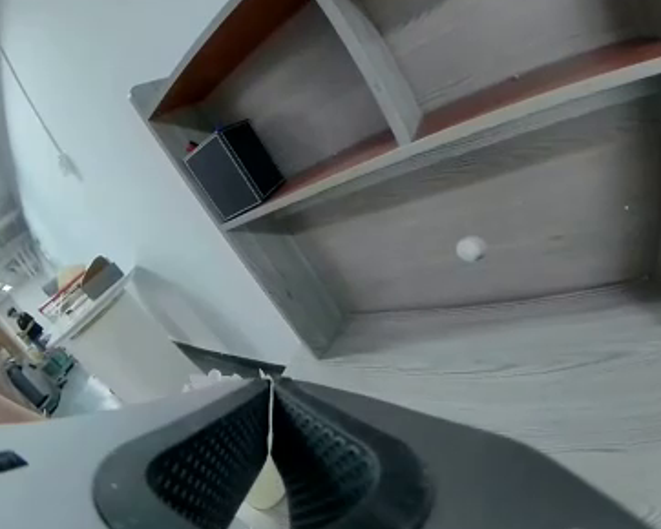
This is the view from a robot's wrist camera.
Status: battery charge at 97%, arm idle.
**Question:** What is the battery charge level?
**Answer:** The battery charge is at 97%.

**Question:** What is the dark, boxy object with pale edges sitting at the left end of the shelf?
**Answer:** A black box

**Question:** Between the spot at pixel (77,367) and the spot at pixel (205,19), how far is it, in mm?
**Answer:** Roughly 4065 mm.

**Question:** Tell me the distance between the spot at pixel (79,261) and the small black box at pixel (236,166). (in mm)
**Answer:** Roughly 2592 mm.

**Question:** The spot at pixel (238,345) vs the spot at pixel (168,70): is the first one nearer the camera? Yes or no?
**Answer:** No.

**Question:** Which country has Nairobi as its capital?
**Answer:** Nairobi is the capital of Kenya.

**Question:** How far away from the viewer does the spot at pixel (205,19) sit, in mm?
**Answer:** Roughly 325 mm.

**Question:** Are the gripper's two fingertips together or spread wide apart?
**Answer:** The fingertips are together, so the gripper looks closed.

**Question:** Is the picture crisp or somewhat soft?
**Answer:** The picture is somewhat soft, with little fine detail.

